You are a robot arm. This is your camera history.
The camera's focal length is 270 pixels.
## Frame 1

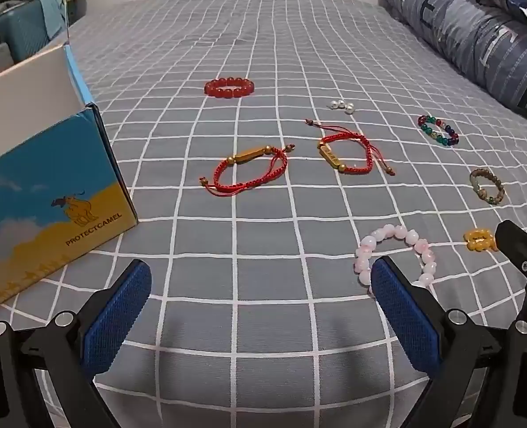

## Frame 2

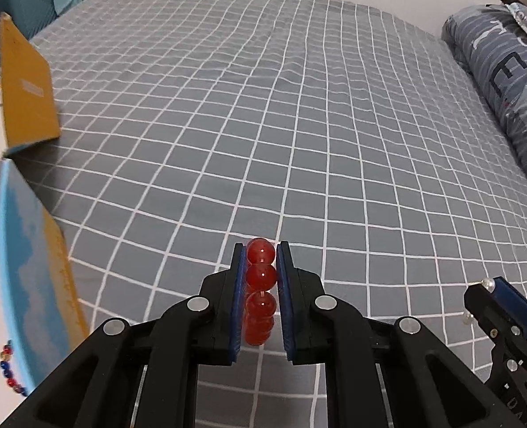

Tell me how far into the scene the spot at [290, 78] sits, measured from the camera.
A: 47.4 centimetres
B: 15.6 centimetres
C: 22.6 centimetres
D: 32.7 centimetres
A: 47.4 centimetres
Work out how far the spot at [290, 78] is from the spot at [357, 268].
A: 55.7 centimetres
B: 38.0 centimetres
B: 38.0 centimetres
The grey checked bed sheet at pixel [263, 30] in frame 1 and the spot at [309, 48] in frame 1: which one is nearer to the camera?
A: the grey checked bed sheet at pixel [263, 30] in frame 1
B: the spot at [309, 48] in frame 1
B: the spot at [309, 48] in frame 1
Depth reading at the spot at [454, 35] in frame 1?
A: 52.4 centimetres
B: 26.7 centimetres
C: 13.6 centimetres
A: 52.4 centimetres
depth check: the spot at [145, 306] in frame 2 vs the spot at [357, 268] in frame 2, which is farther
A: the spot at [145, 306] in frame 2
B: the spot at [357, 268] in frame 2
B: the spot at [357, 268] in frame 2
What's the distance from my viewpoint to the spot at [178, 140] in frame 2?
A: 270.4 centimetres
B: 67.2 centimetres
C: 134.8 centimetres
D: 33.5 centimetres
D: 33.5 centimetres
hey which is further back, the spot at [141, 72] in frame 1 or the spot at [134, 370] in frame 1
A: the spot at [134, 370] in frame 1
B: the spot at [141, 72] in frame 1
B: the spot at [141, 72] in frame 1
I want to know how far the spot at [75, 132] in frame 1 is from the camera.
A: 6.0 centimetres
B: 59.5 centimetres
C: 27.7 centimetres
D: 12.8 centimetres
D: 12.8 centimetres
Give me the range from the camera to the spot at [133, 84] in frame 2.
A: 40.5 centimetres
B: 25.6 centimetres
A: 40.5 centimetres
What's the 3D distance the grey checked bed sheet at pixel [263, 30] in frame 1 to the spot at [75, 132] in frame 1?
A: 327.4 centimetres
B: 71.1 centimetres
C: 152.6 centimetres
B: 71.1 centimetres
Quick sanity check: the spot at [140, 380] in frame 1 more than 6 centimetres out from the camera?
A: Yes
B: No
A: Yes
